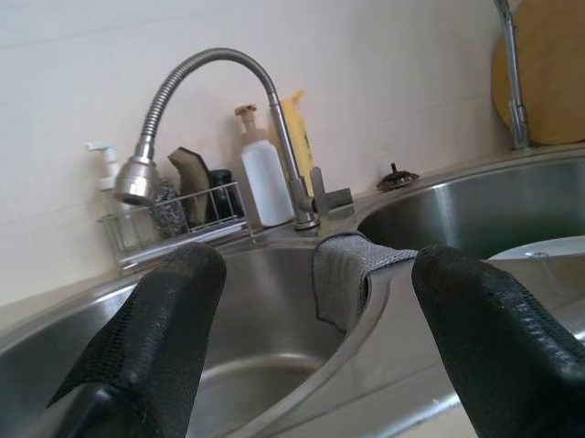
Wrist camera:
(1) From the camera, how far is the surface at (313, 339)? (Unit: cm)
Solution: around 46.8cm
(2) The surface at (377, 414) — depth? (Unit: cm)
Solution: around 14.7cm
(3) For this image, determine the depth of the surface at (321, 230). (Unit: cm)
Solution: around 51.0cm
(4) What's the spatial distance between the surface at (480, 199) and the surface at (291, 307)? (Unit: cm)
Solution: around 35.1cm
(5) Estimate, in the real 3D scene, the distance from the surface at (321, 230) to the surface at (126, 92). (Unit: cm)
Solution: around 35.5cm
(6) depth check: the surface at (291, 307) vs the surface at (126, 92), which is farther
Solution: the surface at (126, 92)
